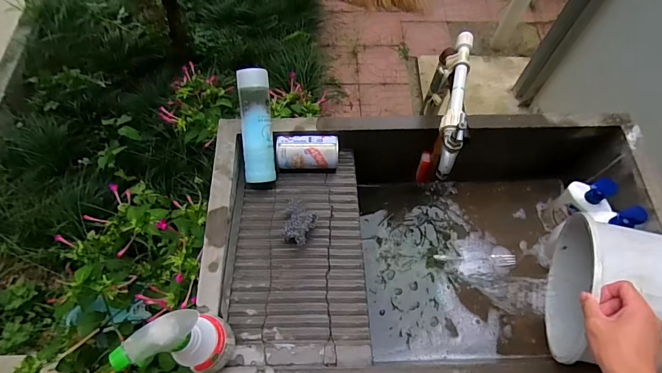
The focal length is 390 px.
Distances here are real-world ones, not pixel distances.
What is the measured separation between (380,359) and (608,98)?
4.421ft

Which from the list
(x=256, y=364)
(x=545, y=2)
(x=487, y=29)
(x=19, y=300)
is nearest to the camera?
(x=256, y=364)

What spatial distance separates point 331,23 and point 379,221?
1.599 meters

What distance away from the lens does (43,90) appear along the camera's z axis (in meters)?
1.912

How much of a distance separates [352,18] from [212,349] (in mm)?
2159

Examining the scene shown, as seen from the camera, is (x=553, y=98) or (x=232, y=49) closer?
(x=553, y=98)

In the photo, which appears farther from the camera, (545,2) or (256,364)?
(545,2)

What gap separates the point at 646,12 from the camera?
1.239 meters

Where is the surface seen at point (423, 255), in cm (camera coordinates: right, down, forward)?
(21.5, 15.9, 90.2)

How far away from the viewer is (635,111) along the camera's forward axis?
1367mm

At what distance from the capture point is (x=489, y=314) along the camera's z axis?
2.761 ft

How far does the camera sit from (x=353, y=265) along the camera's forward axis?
0.694 meters

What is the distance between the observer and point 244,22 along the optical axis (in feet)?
6.607

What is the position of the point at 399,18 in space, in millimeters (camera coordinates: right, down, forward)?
(386, -944, 2189)

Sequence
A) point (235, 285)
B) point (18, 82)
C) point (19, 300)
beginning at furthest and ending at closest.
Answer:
point (18, 82)
point (19, 300)
point (235, 285)

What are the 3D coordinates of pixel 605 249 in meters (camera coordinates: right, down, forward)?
(0.373, 0.085, 0.529)

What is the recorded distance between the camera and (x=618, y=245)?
0.528 meters

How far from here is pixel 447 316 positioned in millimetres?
833

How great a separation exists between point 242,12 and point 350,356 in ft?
6.538

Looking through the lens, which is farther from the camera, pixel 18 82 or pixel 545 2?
pixel 545 2

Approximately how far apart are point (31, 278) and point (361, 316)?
1509 mm

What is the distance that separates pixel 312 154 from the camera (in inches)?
30.06

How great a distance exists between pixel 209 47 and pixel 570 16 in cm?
159.3
